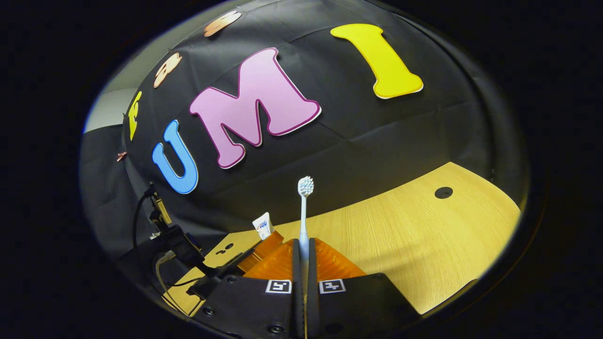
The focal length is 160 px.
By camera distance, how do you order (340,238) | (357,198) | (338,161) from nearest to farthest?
(340,238), (338,161), (357,198)

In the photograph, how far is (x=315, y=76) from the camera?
0.303 metres

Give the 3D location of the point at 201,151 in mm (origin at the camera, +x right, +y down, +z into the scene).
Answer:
(-350, -86, 440)

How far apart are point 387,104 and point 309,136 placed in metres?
0.228

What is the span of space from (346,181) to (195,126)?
21.30 inches

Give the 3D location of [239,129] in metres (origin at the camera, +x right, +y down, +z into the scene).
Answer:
(-0.179, -0.143, 0.391)

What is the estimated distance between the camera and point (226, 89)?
1.127ft

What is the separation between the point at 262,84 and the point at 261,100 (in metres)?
0.056

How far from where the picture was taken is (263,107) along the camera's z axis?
35.6 centimetres

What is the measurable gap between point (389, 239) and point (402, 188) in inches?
8.30

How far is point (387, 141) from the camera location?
0.345 metres

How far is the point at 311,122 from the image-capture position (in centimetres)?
35.9

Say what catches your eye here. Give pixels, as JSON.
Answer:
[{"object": "toothpaste tube", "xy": [263, 226]}, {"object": "desktop", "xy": [424, 235]}, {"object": "white toothbrush", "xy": [304, 207]}, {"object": "cable", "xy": [134, 225]}]

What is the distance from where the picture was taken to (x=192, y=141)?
1.402ft

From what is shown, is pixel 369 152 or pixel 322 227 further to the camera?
pixel 322 227

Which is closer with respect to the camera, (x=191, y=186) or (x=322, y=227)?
(x=322, y=227)

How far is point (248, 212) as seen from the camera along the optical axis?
0.557m

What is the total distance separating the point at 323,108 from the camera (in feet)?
1.109
